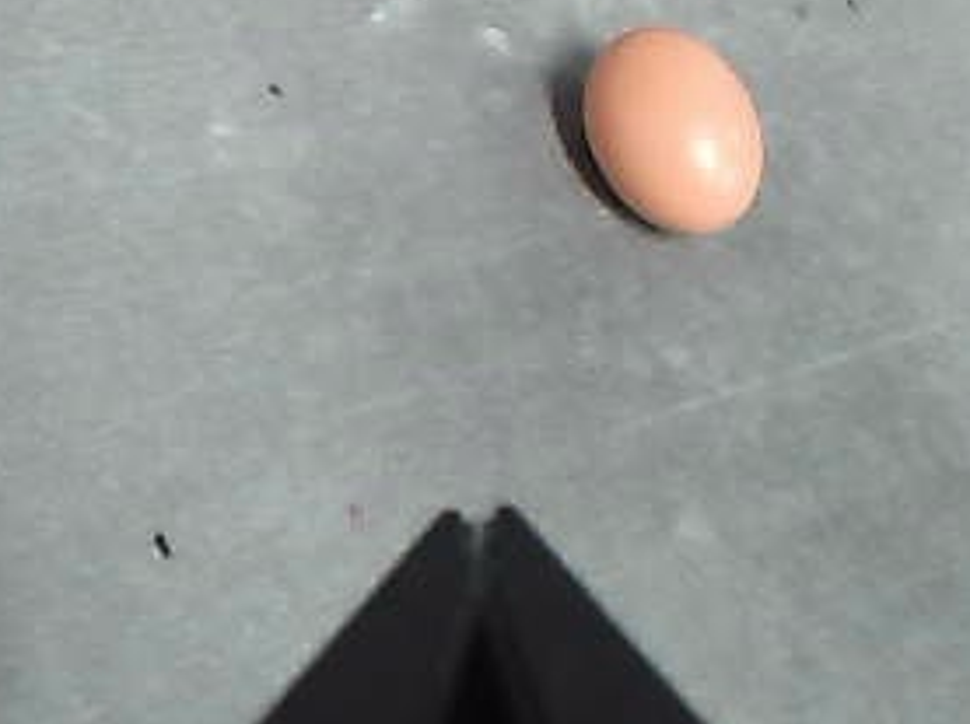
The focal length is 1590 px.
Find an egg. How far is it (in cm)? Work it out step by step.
Location: (670, 117)
Edge pixels: (672, 29), (672, 229)
Apparent span = 229 - 29 = 200 px
Actual span ~ 5.4 cm
Depth = focal length * actual span / apparent span = 1590 * 5.4 / 200 = 42.9 cm
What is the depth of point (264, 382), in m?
0.354
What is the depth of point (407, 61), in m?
0.424
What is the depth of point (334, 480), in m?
0.349
